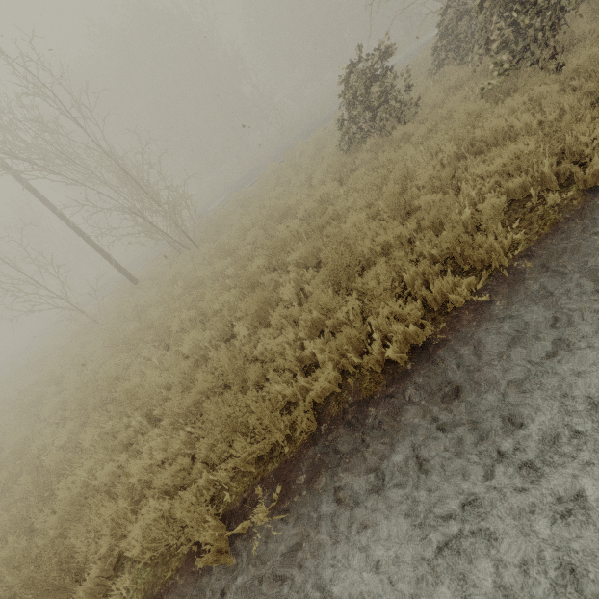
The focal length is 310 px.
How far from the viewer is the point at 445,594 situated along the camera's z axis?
2212mm

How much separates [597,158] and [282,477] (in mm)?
5431

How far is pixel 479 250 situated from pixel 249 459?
3.89 meters

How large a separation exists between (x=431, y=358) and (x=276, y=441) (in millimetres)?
2149

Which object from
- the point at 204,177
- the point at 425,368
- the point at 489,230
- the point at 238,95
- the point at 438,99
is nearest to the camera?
the point at 425,368

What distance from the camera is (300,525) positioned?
3.03m

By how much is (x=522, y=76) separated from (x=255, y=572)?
32.9 feet

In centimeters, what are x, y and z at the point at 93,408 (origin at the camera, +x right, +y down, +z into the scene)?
(-487, 259, 731)

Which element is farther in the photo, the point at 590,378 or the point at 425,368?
the point at 425,368

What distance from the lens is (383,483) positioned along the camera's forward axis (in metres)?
2.90

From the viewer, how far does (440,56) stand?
36.0 feet

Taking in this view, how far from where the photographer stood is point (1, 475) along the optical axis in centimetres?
657

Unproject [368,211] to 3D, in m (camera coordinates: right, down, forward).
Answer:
(1.40, -1.78, 6.25)

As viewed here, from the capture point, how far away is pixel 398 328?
11.7 ft

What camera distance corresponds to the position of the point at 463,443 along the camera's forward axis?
9.10 ft

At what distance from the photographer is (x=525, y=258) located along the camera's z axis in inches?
148

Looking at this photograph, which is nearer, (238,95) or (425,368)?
(425,368)

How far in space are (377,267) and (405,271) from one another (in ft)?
1.42

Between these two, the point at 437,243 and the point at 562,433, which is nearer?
the point at 562,433

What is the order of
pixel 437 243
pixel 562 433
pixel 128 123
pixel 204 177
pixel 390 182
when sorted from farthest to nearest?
1. pixel 204 177
2. pixel 128 123
3. pixel 390 182
4. pixel 437 243
5. pixel 562 433

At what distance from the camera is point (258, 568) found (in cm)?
297

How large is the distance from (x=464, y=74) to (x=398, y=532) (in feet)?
37.8

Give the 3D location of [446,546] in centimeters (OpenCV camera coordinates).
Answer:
(115, 193, 238)
